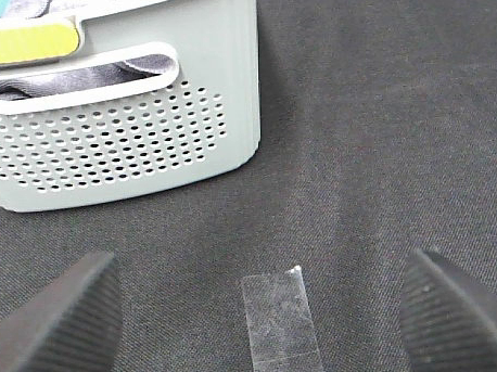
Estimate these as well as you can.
Which way should the camera pan to push the pale grey perforated plastic basket at (131, 135) further from the centre of the view, left or right?
A: right
B: left
=> A
Pulling the pale grey perforated plastic basket at (131, 135) to centre it in the picture: is the trailing edge its right or left side?
A: right
B: left
=> B
